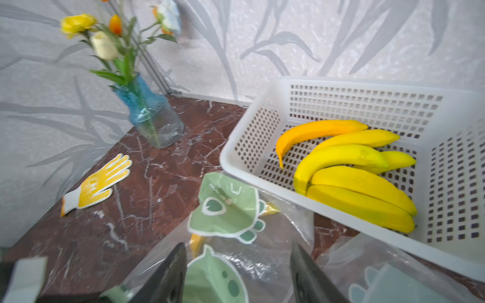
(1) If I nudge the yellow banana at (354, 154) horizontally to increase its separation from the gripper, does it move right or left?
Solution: right
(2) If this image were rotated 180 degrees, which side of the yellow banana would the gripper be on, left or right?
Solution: right
